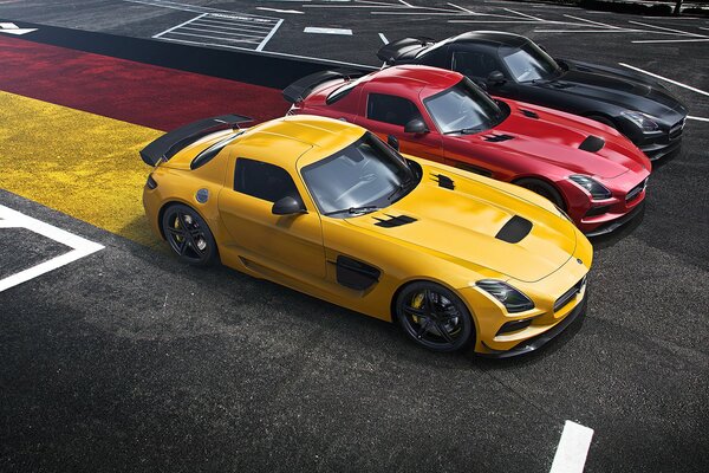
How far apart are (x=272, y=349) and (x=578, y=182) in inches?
144

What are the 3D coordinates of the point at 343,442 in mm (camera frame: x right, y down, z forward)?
(-78, 1435, 4629)

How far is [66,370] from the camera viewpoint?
5.32 meters

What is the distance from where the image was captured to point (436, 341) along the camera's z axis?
5.46 meters

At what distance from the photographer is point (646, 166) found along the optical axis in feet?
24.8

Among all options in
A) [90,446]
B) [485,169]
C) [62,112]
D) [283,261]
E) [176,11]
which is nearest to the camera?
[90,446]

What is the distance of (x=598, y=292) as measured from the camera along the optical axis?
6.29 meters

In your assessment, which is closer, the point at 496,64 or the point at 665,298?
the point at 665,298

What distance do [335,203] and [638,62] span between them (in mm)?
11175

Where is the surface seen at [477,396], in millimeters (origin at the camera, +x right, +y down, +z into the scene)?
(932, 1208, 5020)

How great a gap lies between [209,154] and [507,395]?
3647 mm

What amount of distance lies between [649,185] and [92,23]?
52.9 feet

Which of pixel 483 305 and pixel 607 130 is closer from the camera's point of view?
pixel 483 305

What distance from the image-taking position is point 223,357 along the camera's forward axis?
5465mm

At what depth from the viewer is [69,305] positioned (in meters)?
6.14

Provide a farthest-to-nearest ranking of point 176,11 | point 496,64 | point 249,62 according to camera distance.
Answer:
point 176,11 → point 249,62 → point 496,64

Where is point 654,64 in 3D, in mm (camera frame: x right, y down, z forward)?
(6360, -3650, 14125)

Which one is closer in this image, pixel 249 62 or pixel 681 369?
pixel 681 369

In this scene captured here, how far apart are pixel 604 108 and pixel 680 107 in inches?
50.1

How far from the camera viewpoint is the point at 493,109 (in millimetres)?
8195

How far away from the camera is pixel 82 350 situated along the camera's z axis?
5547 millimetres

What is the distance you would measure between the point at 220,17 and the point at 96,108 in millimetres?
9104

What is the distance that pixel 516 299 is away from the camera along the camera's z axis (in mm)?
5051
